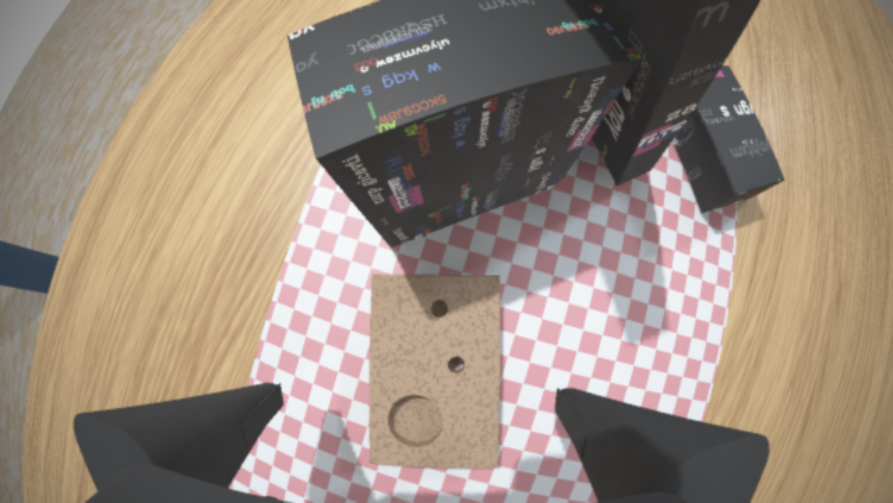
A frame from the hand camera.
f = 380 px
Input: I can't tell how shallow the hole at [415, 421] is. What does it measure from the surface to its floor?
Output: Approximately 7 millimeters
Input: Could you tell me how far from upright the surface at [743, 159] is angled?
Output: Approximately 90°
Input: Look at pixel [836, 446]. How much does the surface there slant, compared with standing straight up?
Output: Approximately 90°
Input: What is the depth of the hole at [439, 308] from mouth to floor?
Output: Approximately 6 millimeters
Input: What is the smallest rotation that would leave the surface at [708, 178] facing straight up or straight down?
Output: Approximately 90°
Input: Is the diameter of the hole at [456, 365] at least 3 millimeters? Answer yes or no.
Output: Yes
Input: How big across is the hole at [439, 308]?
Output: Approximately 7 millimeters
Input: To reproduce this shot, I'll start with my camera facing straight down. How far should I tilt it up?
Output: Approximately 11°
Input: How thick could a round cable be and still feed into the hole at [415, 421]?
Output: Approximately 22 millimeters
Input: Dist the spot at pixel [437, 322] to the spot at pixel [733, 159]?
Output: Approximately 156 millimeters
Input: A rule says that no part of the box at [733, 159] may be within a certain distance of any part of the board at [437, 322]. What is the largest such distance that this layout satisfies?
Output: Approximately 115 millimeters
